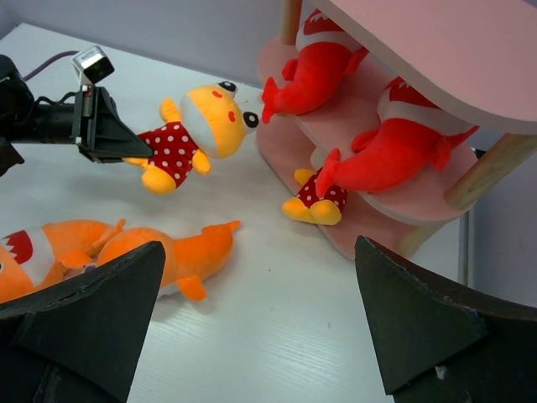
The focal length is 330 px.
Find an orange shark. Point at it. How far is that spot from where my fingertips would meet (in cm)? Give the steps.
Where the fingertips would meet: pixel (258, 247), depth ≈ 14.9 cm
Orange shark: pixel (38, 256), depth ≈ 45.7 cm
Forward = object depth − fingertip depth = 45.7 − 14.9 = 30.8 cm
Right of the fingertips ≈ -31.8 cm
Down from the fingertips ≈ 5.4 cm
Straight-line distance = √(forward² + right² + down²) = √(30.8² + (-31.8)² + 5.4²) = 44.6 cm
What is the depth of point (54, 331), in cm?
7.4
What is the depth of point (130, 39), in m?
0.768
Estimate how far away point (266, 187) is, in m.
0.624
